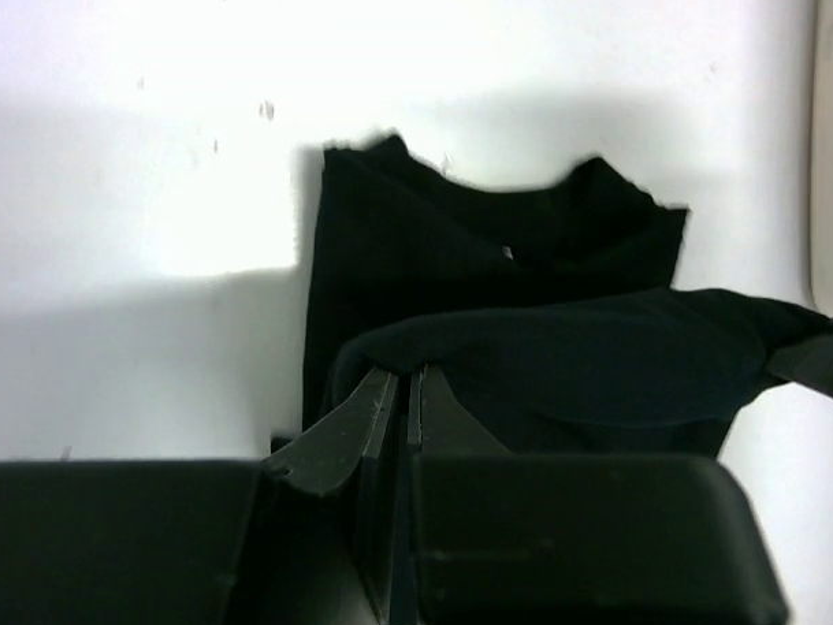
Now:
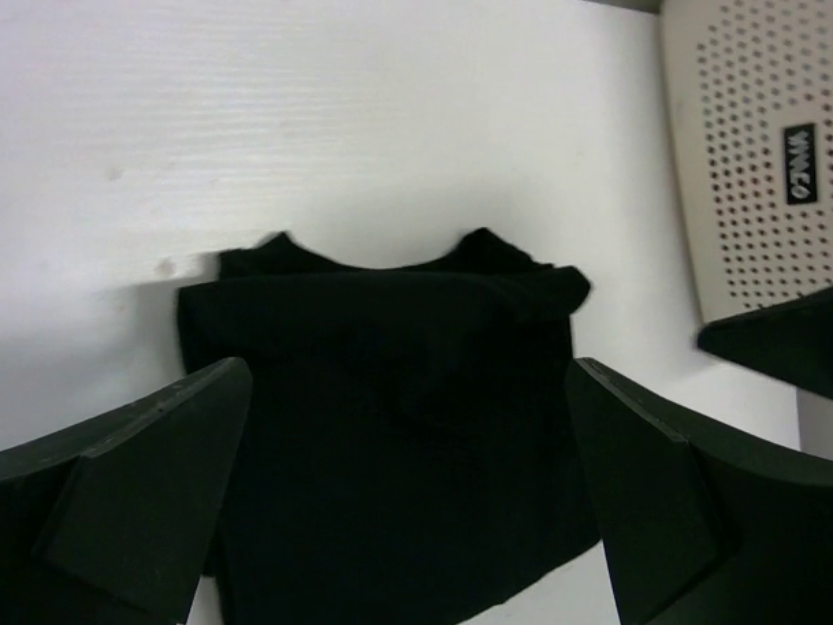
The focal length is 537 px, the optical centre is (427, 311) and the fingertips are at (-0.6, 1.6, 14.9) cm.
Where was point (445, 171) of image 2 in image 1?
[565, 81]
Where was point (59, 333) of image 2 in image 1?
[152, 161]
